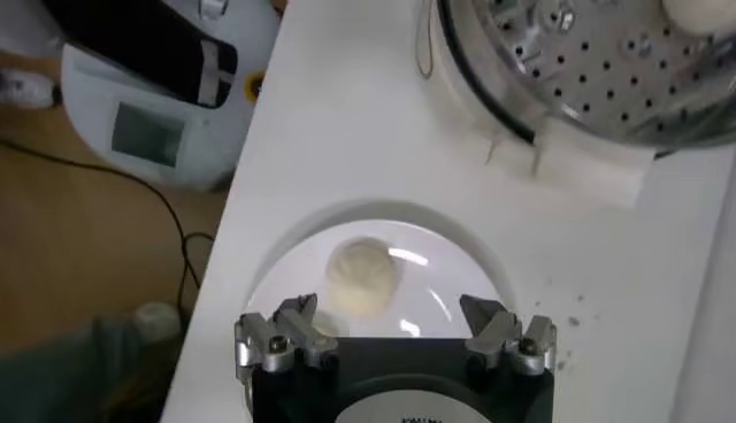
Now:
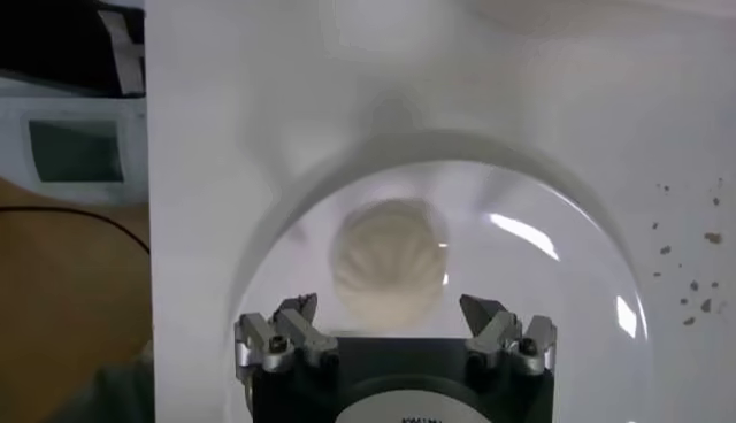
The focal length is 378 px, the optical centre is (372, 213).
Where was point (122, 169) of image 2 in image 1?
[176, 159]
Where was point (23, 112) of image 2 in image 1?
[118, 94]
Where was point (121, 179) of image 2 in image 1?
[173, 166]
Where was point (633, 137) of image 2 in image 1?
[533, 240]
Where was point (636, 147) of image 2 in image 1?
[534, 247]
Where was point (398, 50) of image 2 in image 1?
[401, 149]
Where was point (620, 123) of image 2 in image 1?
[527, 230]
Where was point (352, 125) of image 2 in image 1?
[361, 186]
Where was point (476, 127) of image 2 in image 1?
[437, 208]
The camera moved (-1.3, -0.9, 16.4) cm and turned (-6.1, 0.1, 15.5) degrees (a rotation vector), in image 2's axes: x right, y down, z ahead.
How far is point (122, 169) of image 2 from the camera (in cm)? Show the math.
Same point in image 1: (176, 159)
Lens distortion: small
With the camera's turn undone = (176, 159) rotated by (6.1, -0.1, -15.5) degrees = (160, 173)
Parallax in x = 160 - 122 = 38 px
Pixels from centre = 160 - 372 = -212 px
Depth = (focal length × move right - pixels from centre × move ahead) / parallax = (378 × (-1.3) - (-212) × 16.4) / 38 = (-491.4 - (-3476.8)) / 38 = 2985.4 / 38 = 78.6 cm
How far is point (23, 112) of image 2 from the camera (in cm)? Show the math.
Same point in image 1: (118, 94)
Lens distortion: small
With the camera's turn undone = (118, 94) rotated by (6.1, -0.1, -15.5) degrees = (81, 124)
Parallax in x = 81 - 23 = 58 px
Pixels from centre = 81 - 372 = -291 px
Depth = (focal length × move right - pixels from centre × move ahead) / parallax = (378 × (-1.3) - (-291) × 16.4) / 58 = (-491.4 - (-4772.4)) / 58 = 4281 / 58 = 73.8 cm
